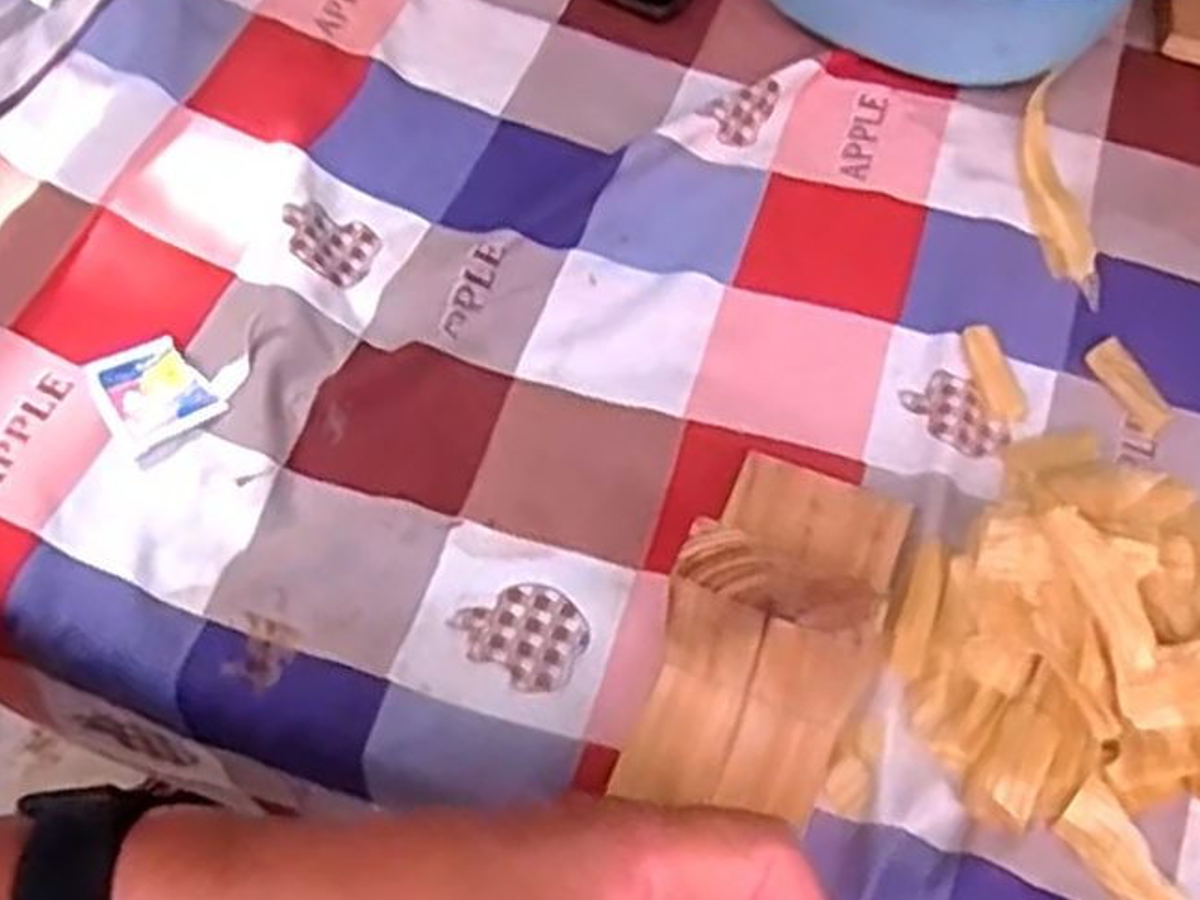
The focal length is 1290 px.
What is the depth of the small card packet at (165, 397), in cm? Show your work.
Edges: (110, 433), (215, 378)
Real size ≈ 5.1 cm
Size in pixels = sqrt((215 - 110)^2 + (433 - 378)^2) = 119 px
Depth = focal length * real size / size in pixels = 1290 * 5.1 / 119 = 55.3 cm
